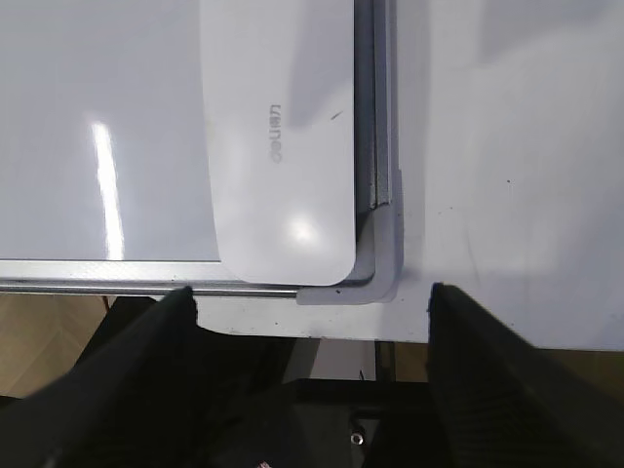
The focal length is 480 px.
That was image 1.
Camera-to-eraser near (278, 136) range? approximately 0.189 m
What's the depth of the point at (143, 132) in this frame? approximately 0.237 m
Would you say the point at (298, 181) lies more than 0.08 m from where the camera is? yes
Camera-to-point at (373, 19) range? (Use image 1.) approximately 0.201 m
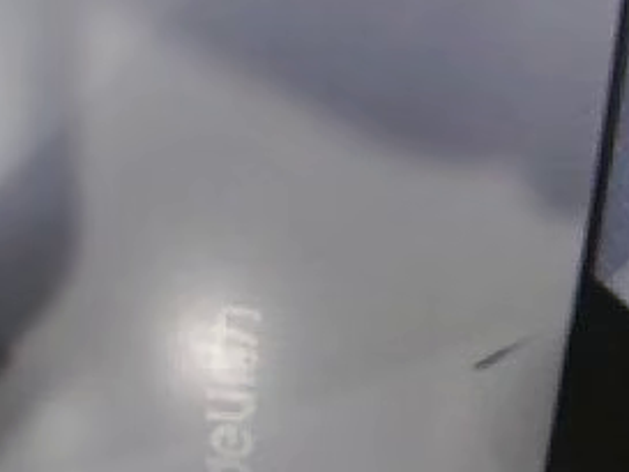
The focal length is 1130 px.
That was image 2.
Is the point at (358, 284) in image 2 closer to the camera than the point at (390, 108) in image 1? yes
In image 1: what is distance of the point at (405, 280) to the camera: approximately 0.240 m
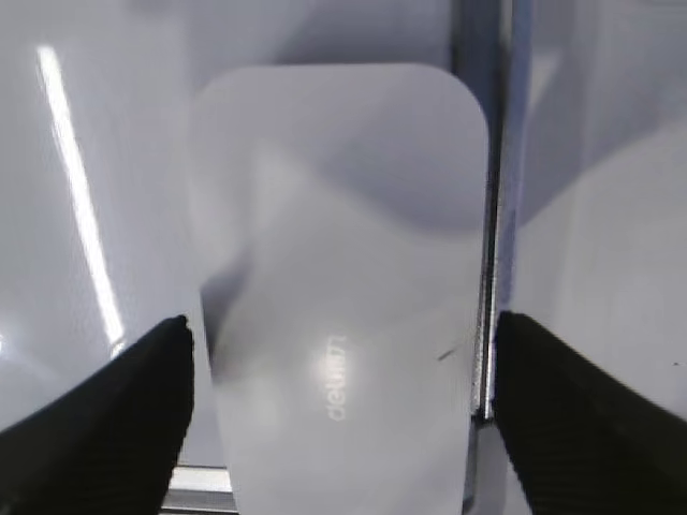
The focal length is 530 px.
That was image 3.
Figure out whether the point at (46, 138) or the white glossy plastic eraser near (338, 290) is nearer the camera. the white glossy plastic eraser near (338, 290)
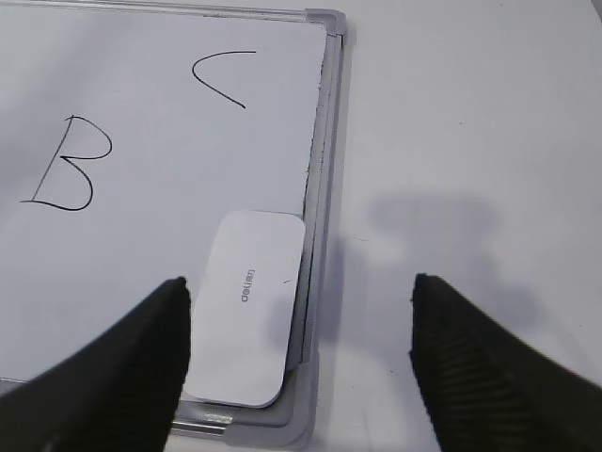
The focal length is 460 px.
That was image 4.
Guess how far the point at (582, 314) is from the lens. approximately 0.324 m
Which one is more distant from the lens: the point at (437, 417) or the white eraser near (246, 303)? the white eraser near (246, 303)
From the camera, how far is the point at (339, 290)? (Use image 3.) approximately 0.111 m
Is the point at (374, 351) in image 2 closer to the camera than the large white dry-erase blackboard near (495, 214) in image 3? yes
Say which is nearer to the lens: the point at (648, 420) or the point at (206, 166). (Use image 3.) the point at (648, 420)
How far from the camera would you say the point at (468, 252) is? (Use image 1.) approximately 0.232 m
